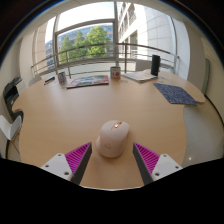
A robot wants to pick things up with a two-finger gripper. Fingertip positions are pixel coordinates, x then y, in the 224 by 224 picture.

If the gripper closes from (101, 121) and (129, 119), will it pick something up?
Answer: No

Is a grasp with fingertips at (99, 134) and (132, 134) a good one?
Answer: Yes

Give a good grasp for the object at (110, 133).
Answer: [[99, 131], [130, 145]]

